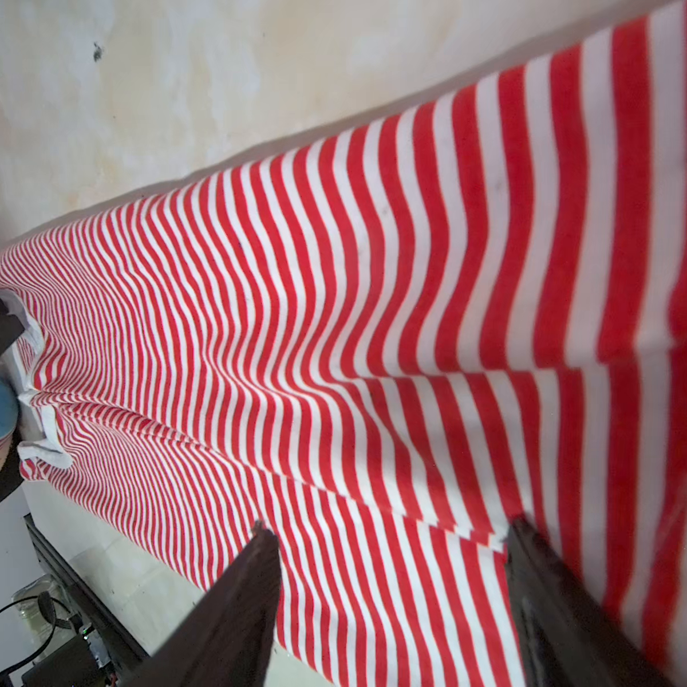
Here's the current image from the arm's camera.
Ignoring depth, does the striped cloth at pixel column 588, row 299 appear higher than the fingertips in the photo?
Yes.

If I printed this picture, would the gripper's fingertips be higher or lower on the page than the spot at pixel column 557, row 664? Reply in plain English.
In the picture, the gripper's fingertips appear higher than the spot at pixel column 557, row 664.

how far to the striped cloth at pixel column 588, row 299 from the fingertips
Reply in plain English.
The straight-line distance between the gripper tips and the striped cloth at pixel column 588, row 299 is 71 mm.

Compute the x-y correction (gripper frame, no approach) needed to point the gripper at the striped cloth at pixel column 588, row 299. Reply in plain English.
To line the gripper up with the striped cloth at pixel column 588, row 299 in its own frame, it should move 37 mm to the right and 60 mm up.

